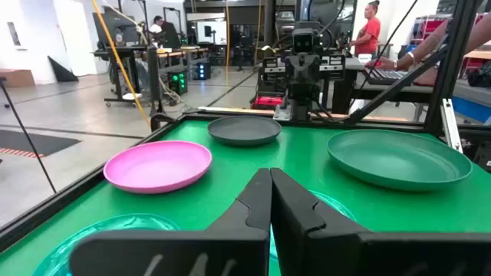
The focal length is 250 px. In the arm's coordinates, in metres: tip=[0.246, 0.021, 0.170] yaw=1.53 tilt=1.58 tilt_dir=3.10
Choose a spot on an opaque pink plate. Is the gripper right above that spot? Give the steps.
Opaque pink plate: at (157, 167)
Spot straight below the gripper: below the image
Gap right in the image ≈ -0.196 m
Gap up in the image ≈ 0.360 m
Image right, in the arm's axes = (cos(yaw), sin(yaw)) = (cos(1.53), sin(1.53)) = (0.041, 0.999)
Image up, in the arm's axes = (-sin(yaw), cos(yaw)) = (-0.999, 0.041)
Move = gap right × image right + gap up × image up = -0.196 × (0.041, 0.999) + 0.360 × (-0.999, 0.041) = (-0.368, -0.181) m
Target = tip + move = (0.246, 0.021) + (-0.368, -0.181) = (-0.122, -0.160) m
Length of the move = √((-0.368)² + (-0.181)²) = 0.410 m
Lined up (within 0.02 m)? 0.410 ≥ 0.02, so no
